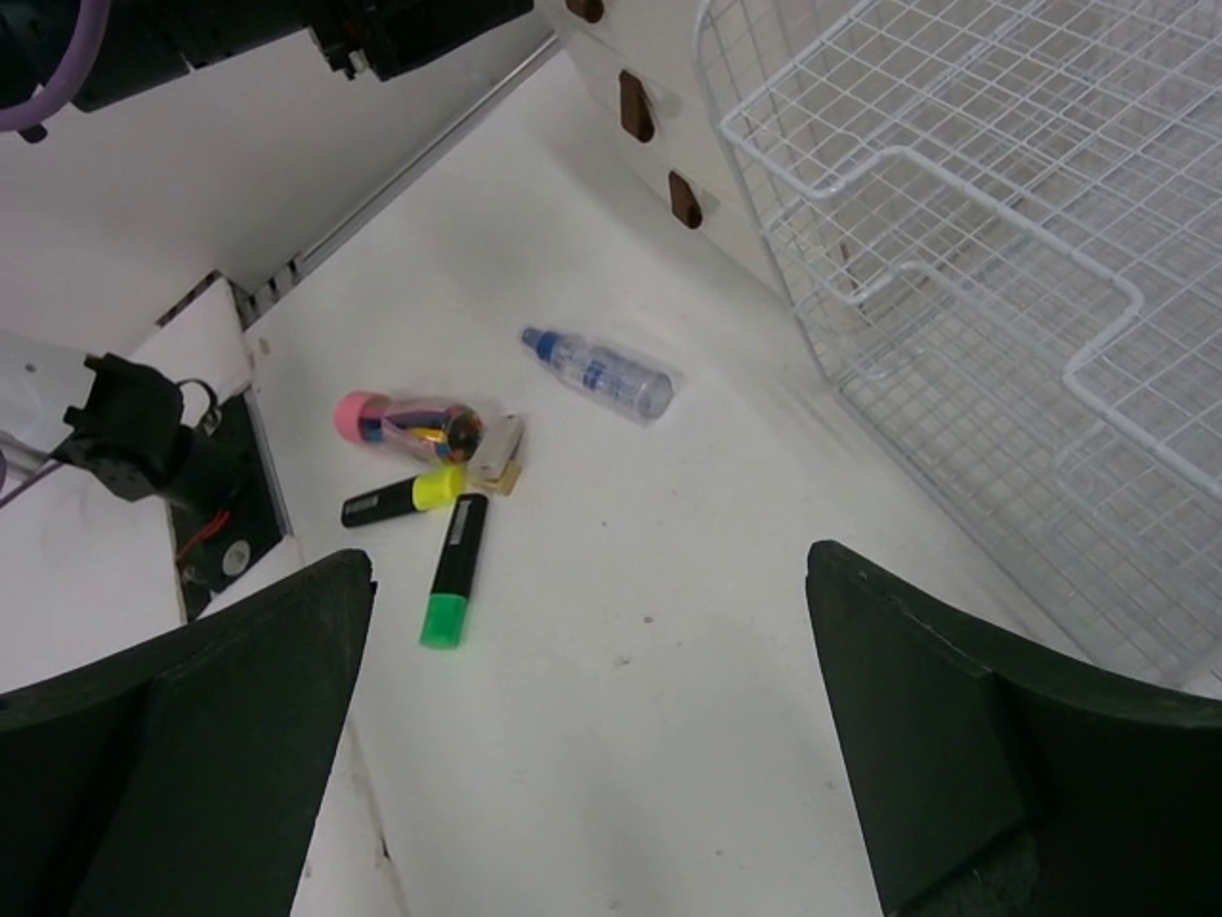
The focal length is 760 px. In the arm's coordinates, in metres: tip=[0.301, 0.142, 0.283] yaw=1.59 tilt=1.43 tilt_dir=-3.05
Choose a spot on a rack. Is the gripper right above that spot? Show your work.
Rack: at (993, 211)
Going straight down, the gripper lands at: (831, 763)
Error right in the image: about 0.100 m
Error up in the image: about 0.108 m
Image right, in the arm's axes = (cos(yaw), sin(yaw)) = (cos(1.59), sin(1.59)) = (-0.019, 1.000)
Image up, in the arm's axes = (-sin(yaw), cos(yaw)) = (-1.000, -0.019)
Move = error right * image right + error up * image up = 0.100 * (-0.019, 1.000) + 0.108 * (-1.000, -0.019) = (-0.110, 0.098) m
Goal = tip + move = (0.301, 0.142) + (-0.110, 0.098) = (0.191, 0.240) m
Distance to move = sqrt((-0.110)^2 + 0.098^2) = 0.147 m
Lined up (within 0.02 m)? 0.147 >= 0.02, so no
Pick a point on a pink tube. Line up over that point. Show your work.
Pink tube: at (405, 421)
Going straight down, the gripper lands at: (831, 763)
Error right in the image: about -0.251 m
Error up in the image: about 0.238 m
Image right, in the arm's axes = (cos(yaw), sin(yaw)) = (cos(1.59), sin(1.59)) = (-0.019, 1.000)
Image up, in the arm's axes = (-sin(yaw), cos(yaw)) = (-1.000, -0.019)
Move = error right * image right + error up * image up = -0.251 * (-0.019, 1.000) + 0.238 * (-1.000, -0.019) = (-0.233, -0.256) m
Goal = tip + move = (0.301, 0.142) + (-0.233, -0.256) = (0.068, -0.114) m
Distance to move = sqrt((-0.233)^2 + (-0.256)^2) = 0.346 m
Lined up before the move (within 0.02 m)? 0.346 >= 0.02, so no
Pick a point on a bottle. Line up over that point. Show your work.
Bottle: at (600, 371)
Going straight down, the gripper lands at: (831, 763)
Error right in the image: about -0.111 m
Error up in the image: about 0.251 m
Image right, in the arm's axes = (cos(yaw), sin(yaw)) = (cos(1.59), sin(1.59)) = (-0.019, 1.000)
Image up, in the arm's axes = (-sin(yaw), cos(yaw)) = (-1.000, -0.019)
Move = error right * image right + error up * image up = -0.111 * (-0.019, 1.000) + 0.251 * (-1.000, -0.019) = (-0.249, -0.116) m
Goal = tip + move = (0.301, 0.142) + (-0.249, -0.116) = (0.052, 0.026) m
Distance to move = sqrt((-0.249)^2 + (-0.116)^2) = 0.275 m
Lined up before the move (within 0.02 m)? 0.275 >= 0.02, so no
